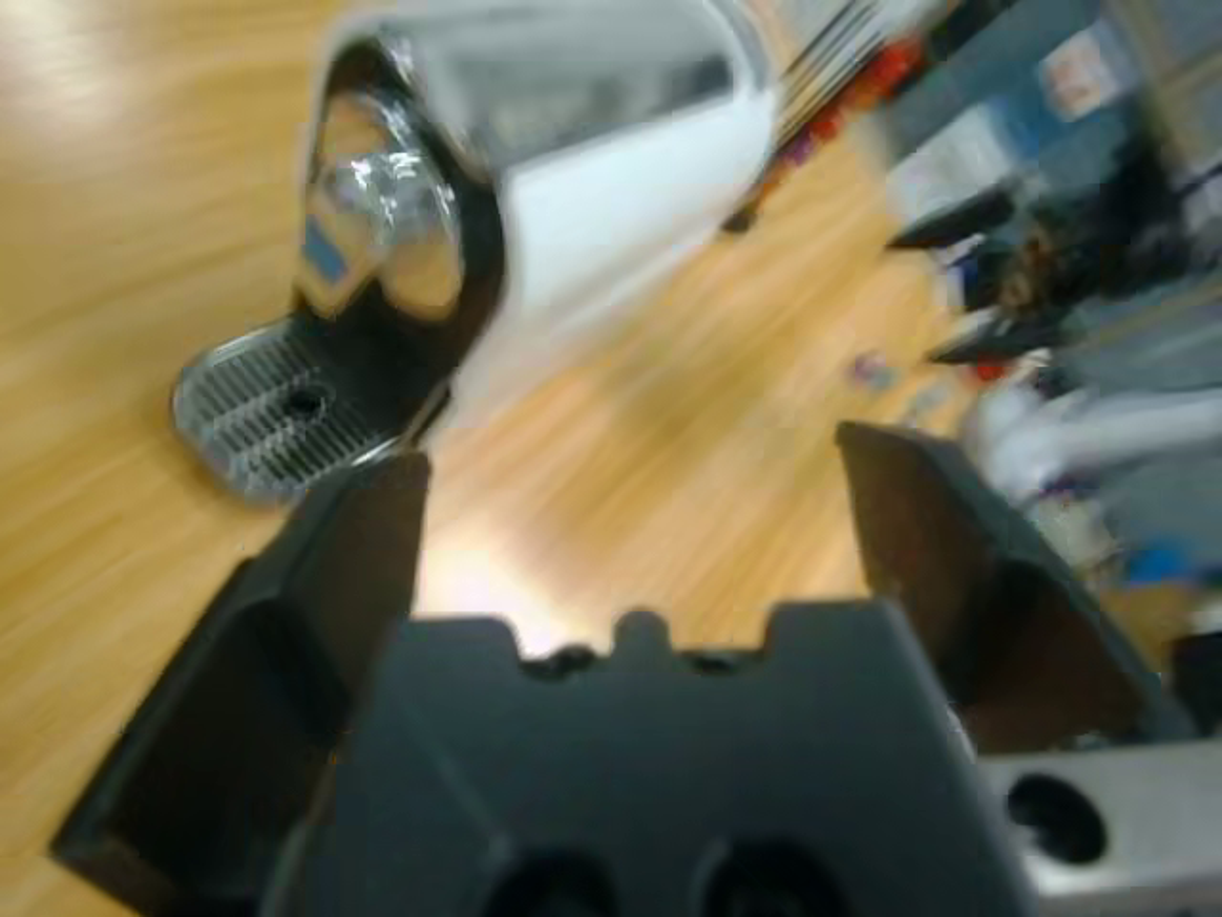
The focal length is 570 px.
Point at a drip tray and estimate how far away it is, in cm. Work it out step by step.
Pixel: (264, 409)
Opposite edges: (218, 474), (332, 367)
Size in the image = sqrt((332 - 218)^2 + (474 - 367)^2) = 156 px
True size: about 7.8 cm
Distance from the camera = focal length * true size / size in the image = 570 * 7.8 / 156 = 28.5 cm
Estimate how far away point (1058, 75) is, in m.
1.614
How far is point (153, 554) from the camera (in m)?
0.262
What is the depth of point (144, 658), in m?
0.250
